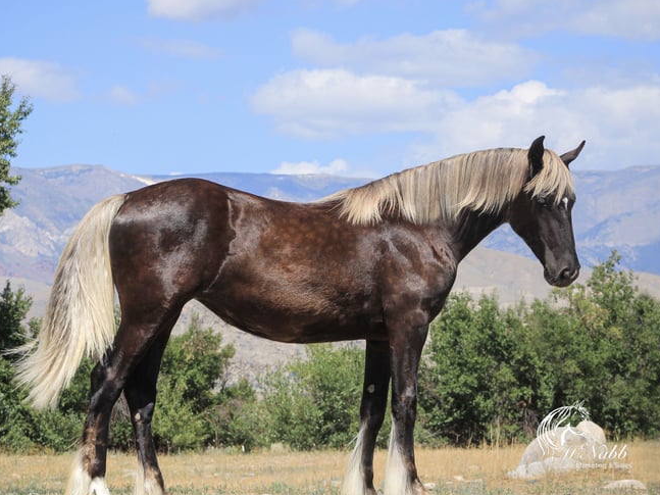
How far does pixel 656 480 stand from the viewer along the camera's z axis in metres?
12.0

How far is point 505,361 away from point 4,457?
1171 centimetres

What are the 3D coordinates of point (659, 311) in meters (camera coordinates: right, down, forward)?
(8.63, 1.69, 21.31)

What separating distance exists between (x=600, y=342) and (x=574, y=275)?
13.8 m

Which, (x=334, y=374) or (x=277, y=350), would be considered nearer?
(x=334, y=374)

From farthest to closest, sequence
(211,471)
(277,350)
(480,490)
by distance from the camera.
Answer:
(277,350) > (211,471) > (480,490)

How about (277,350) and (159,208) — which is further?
(277,350)

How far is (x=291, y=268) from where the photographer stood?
6.97m

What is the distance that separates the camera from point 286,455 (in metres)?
17.4

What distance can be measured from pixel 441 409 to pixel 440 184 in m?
13.2

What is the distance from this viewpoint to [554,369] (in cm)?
2009

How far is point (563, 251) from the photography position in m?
7.45

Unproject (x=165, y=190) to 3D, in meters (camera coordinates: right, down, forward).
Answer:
(-1.44, -0.50, 7.02)

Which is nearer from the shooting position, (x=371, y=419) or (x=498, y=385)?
(x=371, y=419)

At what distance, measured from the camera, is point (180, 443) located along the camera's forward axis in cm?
1942

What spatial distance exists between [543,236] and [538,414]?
13.2 meters

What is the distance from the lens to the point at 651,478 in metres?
12.2

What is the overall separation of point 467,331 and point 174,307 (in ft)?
47.2

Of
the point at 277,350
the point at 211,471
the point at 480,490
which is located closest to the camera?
the point at 480,490

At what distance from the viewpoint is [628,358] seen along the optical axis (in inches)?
794

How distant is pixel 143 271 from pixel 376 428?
2.68m

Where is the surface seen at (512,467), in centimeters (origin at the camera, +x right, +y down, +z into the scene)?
(310, 375, 1371)

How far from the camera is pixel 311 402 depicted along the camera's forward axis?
2012 centimetres
